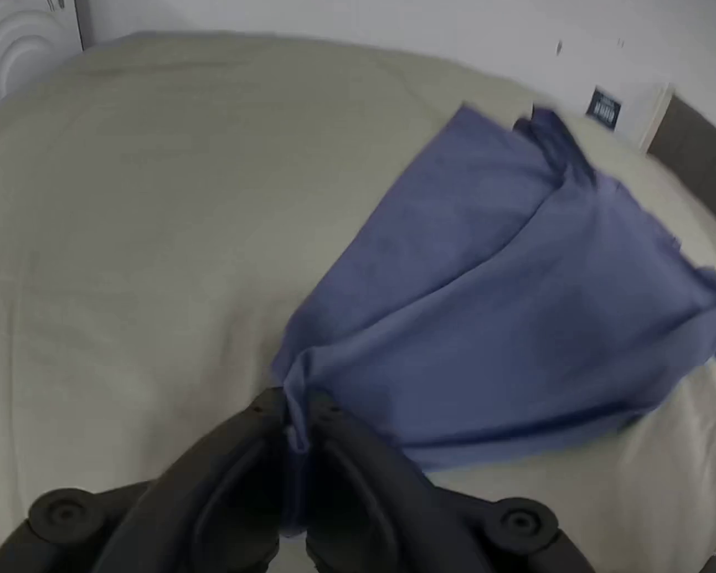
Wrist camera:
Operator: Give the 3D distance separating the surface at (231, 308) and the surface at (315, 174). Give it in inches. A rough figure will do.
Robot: Around 5 in, point to point.
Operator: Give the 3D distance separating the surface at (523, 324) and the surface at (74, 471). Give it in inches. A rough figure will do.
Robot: Around 9 in, point to point.
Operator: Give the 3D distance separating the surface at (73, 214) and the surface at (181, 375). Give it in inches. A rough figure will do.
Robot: Around 5 in, point to point.
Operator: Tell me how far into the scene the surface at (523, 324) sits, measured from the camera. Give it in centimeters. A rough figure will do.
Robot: 16 cm, roughly.
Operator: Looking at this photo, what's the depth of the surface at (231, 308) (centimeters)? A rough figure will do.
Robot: I'd estimate 14 cm.
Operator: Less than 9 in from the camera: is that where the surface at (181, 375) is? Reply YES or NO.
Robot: YES
